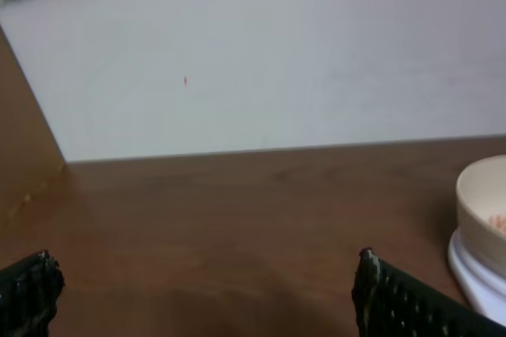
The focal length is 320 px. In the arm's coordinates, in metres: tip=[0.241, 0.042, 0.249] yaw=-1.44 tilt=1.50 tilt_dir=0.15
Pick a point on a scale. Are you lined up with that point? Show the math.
Scale: at (490, 291)
Spot straight below the gripper: below the image
Gap right in the image ≈ 0.240 m
Gap up in the image ≈ 0.138 m
Image right, in the arm's axes = (cos(yaw), sin(yaw)) = (cos(-1.44), sin(-1.44)) = (0.130, -0.991)
Image up, in the arm's axes = (-sin(yaw), cos(yaw)) = (0.991, 0.130)
Move = gap right · image right + gap up · image up = 0.240 · (0.130, -0.991) + 0.138 · (0.991, 0.130) = (0.168, -0.220) m
Target = tip + move = (0.241, 0.042) + (0.168, -0.220) = (0.409, -0.178) m
Length of the move = √(0.168² + (-0.220)²) = 0.277 m
Lined up (within 0.02 m)? 0.277 ≥ 0.02, so no
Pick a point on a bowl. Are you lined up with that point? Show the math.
Bowl: at (489, 178)
Spot straight below the gripper: below the image
Gap right in the image ≈ 0.294 m
Gap up in the image ≈ 0.237 m
Image right, in the arm's axes = (cos(yaw), sin(yaw)) = (cos(-1.44), sin(-1.44)) = (0.130, -0.991)
Image up, in the arm's axes = (-sin(yaw), cos(yaw)) = (0.991, 0.130)
Move = gap right · image right + gap up · image up = 0.294 · (0.130, -0.991) + 0.237 · (0.991, 0.130) = (0.273, -0.261) m
Target = tip + move = (0.241, 0.042) + (0.273, -0.261) = (0.514, -0.219) m
Length of the move = √(0.273² + (-0.261)²) = 0.378 m
Lined up (within 0.02 m)? 0.378 ≥ 0.02, so no
